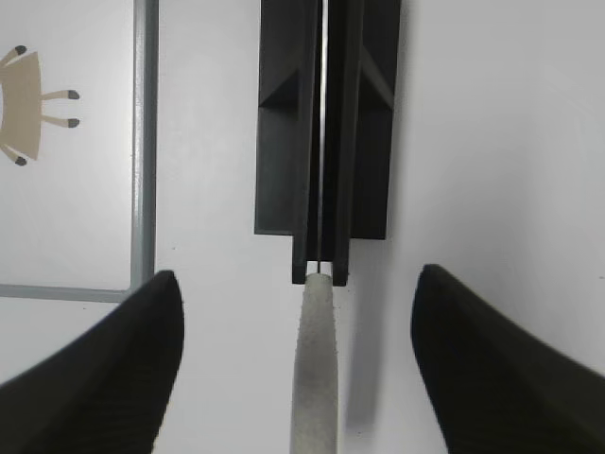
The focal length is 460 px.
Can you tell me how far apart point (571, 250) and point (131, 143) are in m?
0.265

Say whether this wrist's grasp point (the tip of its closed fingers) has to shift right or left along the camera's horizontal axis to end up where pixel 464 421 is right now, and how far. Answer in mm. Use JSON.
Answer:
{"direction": "right", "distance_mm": 33}

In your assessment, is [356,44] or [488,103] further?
[488,103]

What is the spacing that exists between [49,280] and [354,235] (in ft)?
0.611

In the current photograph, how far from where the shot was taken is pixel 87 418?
0.228 feet

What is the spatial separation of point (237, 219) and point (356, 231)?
7.2 cm

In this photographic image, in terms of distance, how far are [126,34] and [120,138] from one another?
0.058 m

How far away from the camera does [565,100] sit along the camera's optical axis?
10.41 inches

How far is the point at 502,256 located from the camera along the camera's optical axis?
278mm

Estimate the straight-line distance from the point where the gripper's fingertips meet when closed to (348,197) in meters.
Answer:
0.049

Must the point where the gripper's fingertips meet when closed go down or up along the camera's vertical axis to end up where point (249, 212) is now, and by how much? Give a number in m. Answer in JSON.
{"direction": "up", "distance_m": 0.024}

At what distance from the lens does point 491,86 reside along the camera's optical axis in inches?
10.44

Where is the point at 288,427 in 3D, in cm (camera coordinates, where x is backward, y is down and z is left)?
(-29.7, 13.8, 1.0)

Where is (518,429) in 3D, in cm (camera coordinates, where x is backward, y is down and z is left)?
(-7.0, 3.3, -3.2)

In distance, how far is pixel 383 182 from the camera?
0.886 feet

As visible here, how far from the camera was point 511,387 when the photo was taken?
0.238 feet

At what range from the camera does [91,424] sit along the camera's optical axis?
0.233 ft

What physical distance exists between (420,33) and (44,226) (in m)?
0.246

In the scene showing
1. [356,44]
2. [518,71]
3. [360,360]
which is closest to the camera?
[356,44]

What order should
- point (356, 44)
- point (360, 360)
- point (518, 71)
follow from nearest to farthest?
point (356, 44)
point (518, 71)
point (360, 360)

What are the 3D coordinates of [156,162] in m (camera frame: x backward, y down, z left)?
(-0.278, -0.028, 0.088)

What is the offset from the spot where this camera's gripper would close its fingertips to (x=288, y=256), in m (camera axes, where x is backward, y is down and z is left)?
(-0.162, 0.003, 0.008)

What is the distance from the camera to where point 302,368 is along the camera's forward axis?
16.8 cm

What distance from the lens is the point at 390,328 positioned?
0.286 metres

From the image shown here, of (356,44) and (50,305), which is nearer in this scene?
(356,44)
